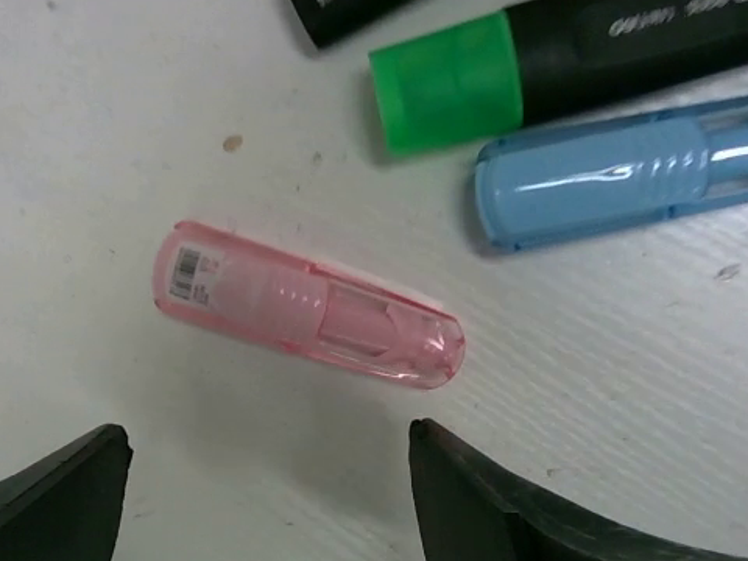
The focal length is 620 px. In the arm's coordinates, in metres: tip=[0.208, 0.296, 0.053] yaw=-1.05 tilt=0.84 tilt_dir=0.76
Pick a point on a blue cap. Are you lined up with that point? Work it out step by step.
Blue cap: pixel (558, 183)
Where the gripper would land if lowered vertically: (296, 416)
Error right in the picture ≈ 0.066 m
Error up in the picture ≈ 0.058 m
Picture right, in the arm's axes = (cos(yaw), sin(yaw)) = (cos(-1.05), sin(-1.05)) = (0.498, -0.867)
Picture up, in the arm's axes = (-sin(yaw), cos(yaw)) = (0.867, 0.498)
Move = error right × picture right + error up × picture up = 0.066 × (0.498, -0.867) + 0.058 × (0.867, 0.498) = (0.083, -0.028) m
New position = tip + move = (0.208, 0.296) + (0.083, -0.028) = (0.291, 0.268) m
Distance to move = √(0.083² + (-0.028)²) = 0.088 m
Lined up (within 0.02 m)? 0.088 ≥ 0.02, so no
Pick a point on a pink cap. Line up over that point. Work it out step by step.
Pink cap: pixel (218, 281)
Where the gripper would land if lowered vertically: (296, 416)
Error right in the picture ≈ -0.018 m
Error up in the picture ≈ 0.038 m
Picture right, in the arm's axes = (cos(yaw), sin(yaw)) = (cos(-1.05), sin(-1.05)) = (0.498, -0.867)
Picture up, in the arm's axes = (-sin(yaw), cos(yaw)) = (0.867, 0.498)
Move = error right × picture right + error up × picture up = -0.018 × (0.498, -0.867) + 0.038 × (0.867, 0.498) = (0.024, 0.035) m
New position = tip + move = (0.208, 0.296) + (0.024, 0.035) = (0.232, 0.331) m
Distance to move = √(0.024² + 0.035²) = 0.042 m
Lined up already (within 0.02 m)? 0.042 ≥ 0.02, so no
